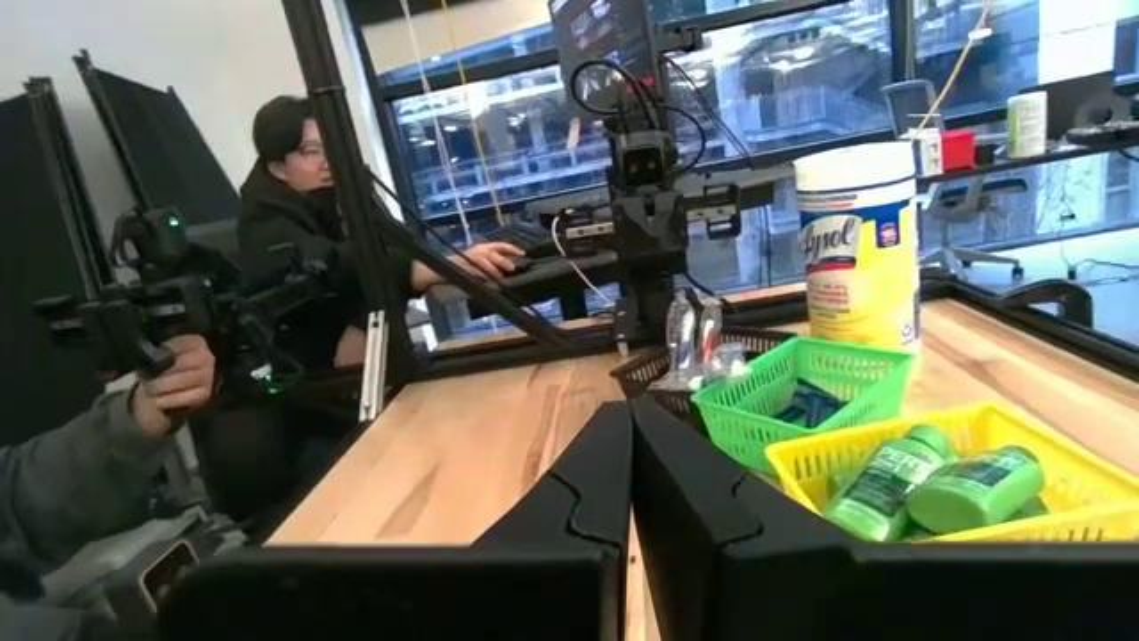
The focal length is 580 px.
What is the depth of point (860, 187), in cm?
54.6
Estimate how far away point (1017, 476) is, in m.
0.312
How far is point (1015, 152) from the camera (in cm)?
228.3
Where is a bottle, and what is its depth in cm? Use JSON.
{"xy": [979, 488], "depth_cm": 30.3}
